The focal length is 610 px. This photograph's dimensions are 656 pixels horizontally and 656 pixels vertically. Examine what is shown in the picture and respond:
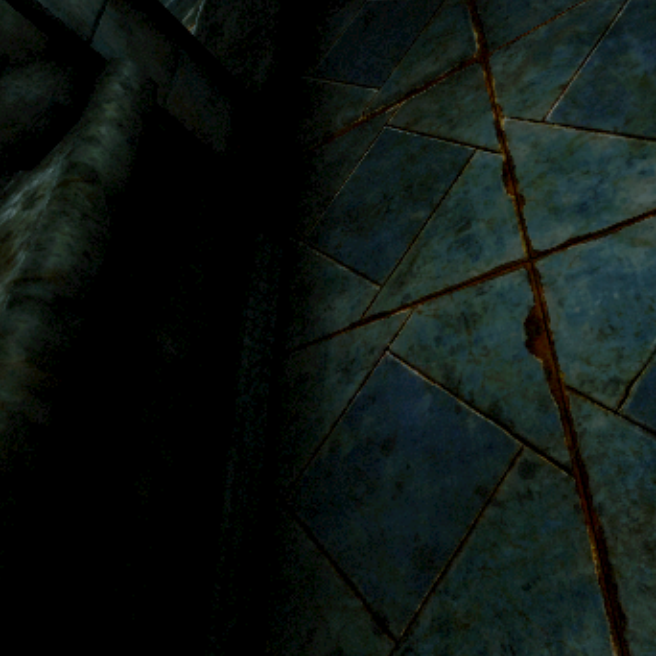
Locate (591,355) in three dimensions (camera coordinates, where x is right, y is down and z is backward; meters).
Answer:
(0.62, 0.06, -1.42)

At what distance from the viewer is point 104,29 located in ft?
6.78

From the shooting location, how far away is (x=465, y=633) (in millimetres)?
1356

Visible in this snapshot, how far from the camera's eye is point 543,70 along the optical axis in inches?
75.5

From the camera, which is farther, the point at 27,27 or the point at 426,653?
the point at 27,27

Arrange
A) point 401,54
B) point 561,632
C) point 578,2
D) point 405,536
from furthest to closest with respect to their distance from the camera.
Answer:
point 401,54, point 578,2, point 405,536, point 561,632

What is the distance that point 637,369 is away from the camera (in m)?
1.34

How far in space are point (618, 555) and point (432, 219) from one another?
3.57 feet

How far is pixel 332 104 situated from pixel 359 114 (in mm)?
215

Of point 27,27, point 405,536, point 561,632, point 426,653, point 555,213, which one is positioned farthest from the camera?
point 27,27

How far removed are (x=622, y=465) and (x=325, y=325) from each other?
1.02 m

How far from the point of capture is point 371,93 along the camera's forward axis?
8.00 feet

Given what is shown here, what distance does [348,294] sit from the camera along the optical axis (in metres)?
2.03

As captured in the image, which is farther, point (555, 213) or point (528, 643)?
point (555, 213)

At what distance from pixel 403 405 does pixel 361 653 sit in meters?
0.58

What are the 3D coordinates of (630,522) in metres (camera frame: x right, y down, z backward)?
(0.60, 0.38, -1.24)

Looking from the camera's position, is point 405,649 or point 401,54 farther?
point 401,54

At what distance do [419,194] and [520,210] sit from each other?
1.32ft

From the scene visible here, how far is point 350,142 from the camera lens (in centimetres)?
242

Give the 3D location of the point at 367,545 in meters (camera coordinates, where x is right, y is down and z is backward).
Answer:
(0.10, 0.53, -1.59)

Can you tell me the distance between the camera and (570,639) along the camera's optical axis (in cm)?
123

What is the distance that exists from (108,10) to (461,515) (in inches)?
79.1

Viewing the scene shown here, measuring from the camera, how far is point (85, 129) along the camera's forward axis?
1.70m
